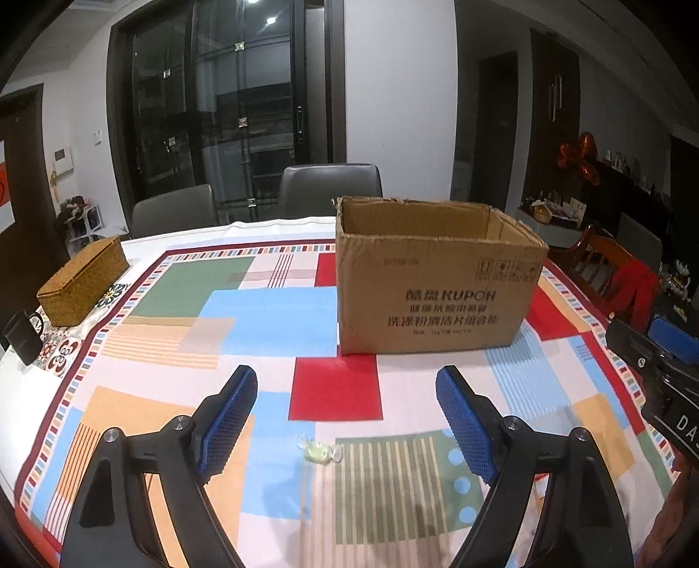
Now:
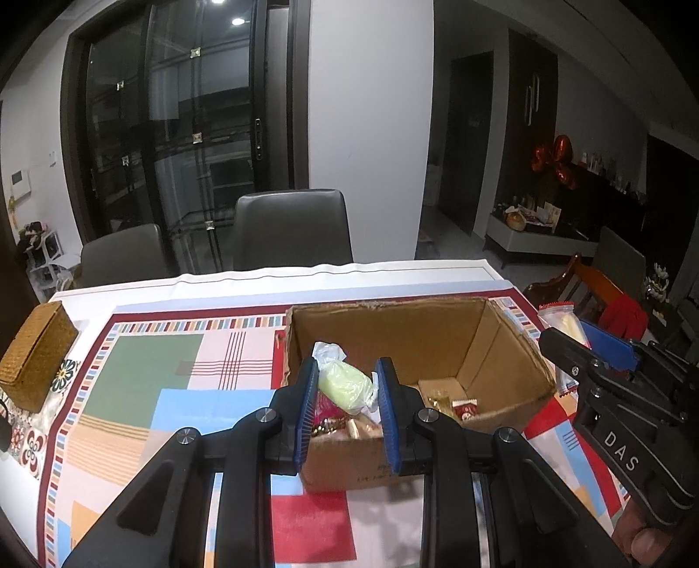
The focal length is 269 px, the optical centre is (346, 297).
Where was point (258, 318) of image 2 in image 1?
[304, 246]
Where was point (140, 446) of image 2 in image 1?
[184, 331]
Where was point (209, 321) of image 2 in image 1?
[260, 249]
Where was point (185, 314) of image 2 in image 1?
[238, 246]
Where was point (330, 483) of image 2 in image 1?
[365, 323]
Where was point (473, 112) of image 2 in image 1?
[500, 112]
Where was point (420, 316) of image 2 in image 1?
[438, 213]
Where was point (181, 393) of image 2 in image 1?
[232, 291]
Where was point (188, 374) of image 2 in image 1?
[240, 280]
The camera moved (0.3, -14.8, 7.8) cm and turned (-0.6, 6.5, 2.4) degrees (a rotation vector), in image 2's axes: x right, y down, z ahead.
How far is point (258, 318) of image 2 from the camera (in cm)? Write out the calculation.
Match in image 1: (304, 246)
Lens distortion: small
Corrected for the turn = (304, 246) rotated by (0.6, -6.5, -2.4) degrees = (270, 244)
Shift in y = 244 − 318 = -74 px
Pixels from centre = 244 − 297 = -53 px
Depth = (focal length × move down − pixels from centre × move ahead) ÷ shift = (269 × (-14.8) − (-53) × 7.8) ÷ (-74) = (-3981.2 − (-413.4)) ÷ (-74) = -3567.8 ÷ (-74) = 48.2 cm
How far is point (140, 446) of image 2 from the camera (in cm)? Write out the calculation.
Match in image 1: (184, 331)
Lens distortion: too large to triangulate
Depth ≈ 24.5 cm
